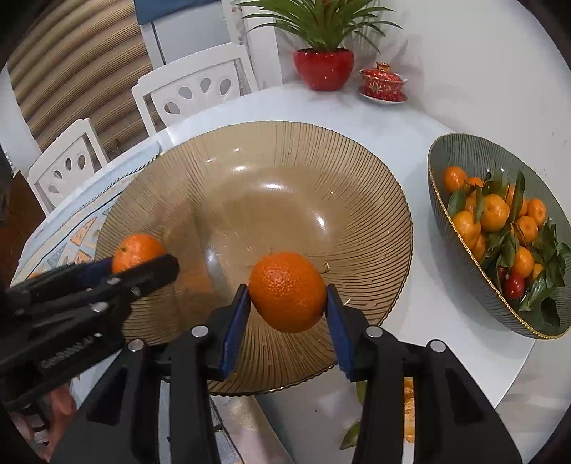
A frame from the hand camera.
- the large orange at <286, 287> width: 4 cm
